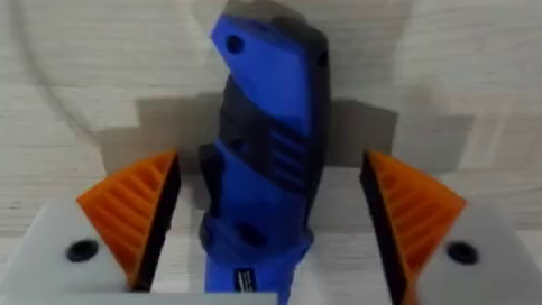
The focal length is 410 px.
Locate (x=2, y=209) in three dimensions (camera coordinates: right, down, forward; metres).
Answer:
(-0.140, 0.030, 0.212)

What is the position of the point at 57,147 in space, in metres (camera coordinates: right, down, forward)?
(-0.102, -0.002, 0.195)

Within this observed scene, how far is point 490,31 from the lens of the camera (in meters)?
0.181

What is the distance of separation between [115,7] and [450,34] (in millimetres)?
142

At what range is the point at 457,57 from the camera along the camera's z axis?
0.613 feet

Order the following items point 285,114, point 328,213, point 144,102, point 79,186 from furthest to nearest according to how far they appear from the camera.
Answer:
point 328,213 → point 79,186 → point 144,102 → point 285,114

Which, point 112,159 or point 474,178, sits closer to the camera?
point 112,159

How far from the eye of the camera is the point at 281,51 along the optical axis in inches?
5.63

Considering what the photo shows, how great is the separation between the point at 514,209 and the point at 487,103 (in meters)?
0.078

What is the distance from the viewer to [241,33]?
141 millimetres

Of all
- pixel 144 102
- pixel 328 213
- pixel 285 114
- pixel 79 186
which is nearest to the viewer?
pixel 285 114

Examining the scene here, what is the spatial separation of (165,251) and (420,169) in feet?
0.489

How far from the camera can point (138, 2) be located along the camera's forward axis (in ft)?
0.533

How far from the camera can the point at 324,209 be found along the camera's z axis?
23.0cm

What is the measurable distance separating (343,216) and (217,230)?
81 mm

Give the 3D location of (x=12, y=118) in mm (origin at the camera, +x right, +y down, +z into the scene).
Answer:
(-118, -16, 185)

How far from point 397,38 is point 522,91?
0.233 feet

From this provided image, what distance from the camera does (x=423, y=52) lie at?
184mm

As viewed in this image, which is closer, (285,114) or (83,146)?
(285,114)

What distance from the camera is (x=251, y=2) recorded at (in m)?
0.166

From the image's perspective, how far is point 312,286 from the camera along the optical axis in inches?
10.40
